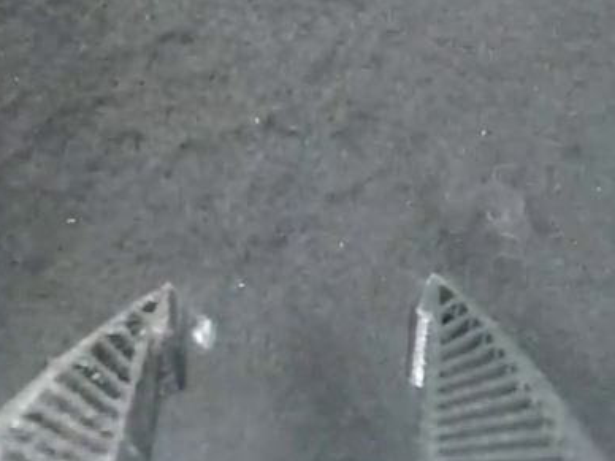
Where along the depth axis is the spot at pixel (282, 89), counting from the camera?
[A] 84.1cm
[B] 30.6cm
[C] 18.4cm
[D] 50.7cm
C
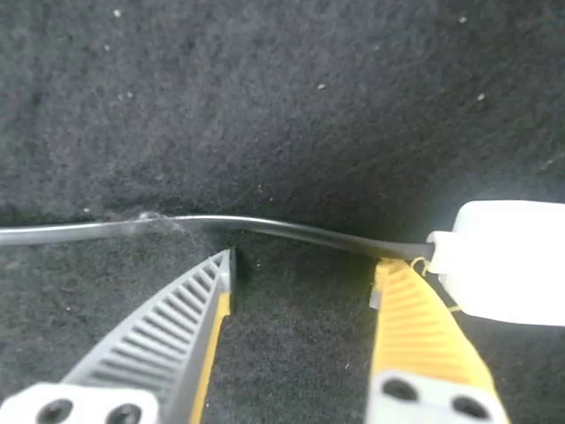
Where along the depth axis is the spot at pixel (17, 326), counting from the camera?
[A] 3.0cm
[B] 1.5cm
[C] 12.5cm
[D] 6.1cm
C
